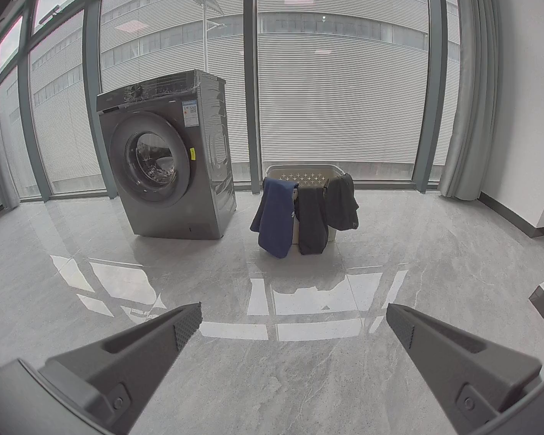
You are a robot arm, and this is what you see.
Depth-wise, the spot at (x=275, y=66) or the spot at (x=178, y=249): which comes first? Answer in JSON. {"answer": "spot at (x=178, y=249)"}
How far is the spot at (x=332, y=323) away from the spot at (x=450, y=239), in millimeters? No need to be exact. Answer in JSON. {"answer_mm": 930}
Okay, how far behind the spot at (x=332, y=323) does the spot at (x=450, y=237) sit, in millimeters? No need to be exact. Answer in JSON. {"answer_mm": 313}
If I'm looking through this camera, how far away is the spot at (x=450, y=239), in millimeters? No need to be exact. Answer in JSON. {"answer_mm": 926}
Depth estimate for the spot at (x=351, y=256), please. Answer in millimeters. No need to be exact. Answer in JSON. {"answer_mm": 915}
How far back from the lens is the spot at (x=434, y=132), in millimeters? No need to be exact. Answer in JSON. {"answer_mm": 1233}
